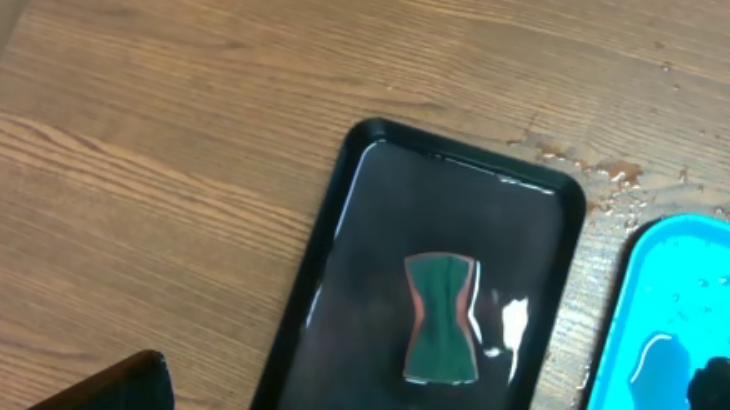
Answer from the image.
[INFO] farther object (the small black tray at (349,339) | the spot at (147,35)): The spot at (147,35).
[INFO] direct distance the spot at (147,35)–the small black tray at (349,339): 32.2 centimetres.
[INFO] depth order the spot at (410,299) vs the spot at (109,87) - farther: The spot at (109,87).
